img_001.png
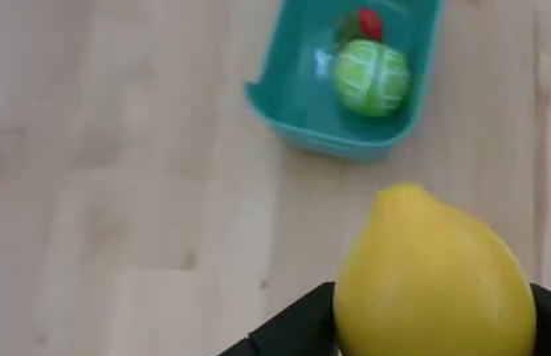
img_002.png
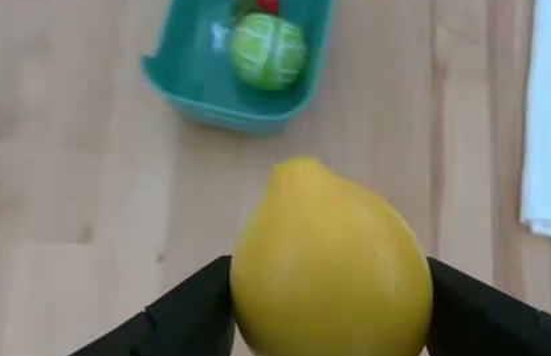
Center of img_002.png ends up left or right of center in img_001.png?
Right

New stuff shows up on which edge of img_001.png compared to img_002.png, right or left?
Left

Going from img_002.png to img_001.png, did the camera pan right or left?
Left

